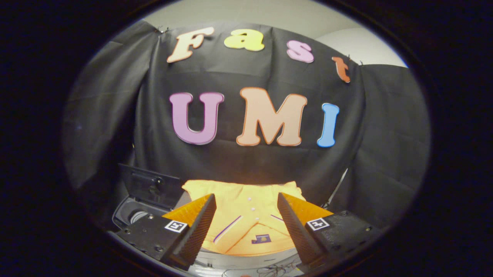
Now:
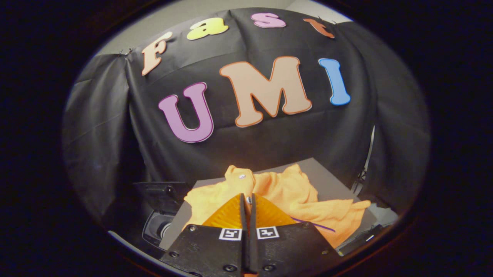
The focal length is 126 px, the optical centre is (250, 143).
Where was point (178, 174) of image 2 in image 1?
[163, 167]
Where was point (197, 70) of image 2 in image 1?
[220, 80]
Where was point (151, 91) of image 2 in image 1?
[168, 80]
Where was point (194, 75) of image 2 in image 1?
[216, 83]
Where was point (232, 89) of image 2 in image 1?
[244, 110]
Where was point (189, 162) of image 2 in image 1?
[178, 160]
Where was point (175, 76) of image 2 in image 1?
[197, 77]
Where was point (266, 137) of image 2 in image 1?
[255, 158]
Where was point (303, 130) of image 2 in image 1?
[286, 159]
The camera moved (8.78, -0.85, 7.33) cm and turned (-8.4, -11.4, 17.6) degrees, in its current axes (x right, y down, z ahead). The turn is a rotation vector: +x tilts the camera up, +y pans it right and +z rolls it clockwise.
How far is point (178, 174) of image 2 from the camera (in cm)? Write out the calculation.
Match in image 1: (163, 167)
Lens distortion: too large to triangulate
Depth by eye ≈ 61.6 cm
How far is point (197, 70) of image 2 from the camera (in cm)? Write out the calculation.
Match in image 1: (220, 80)
Lens distortion: too large to triangulate
Depth by eye ≈ 40.8 cm
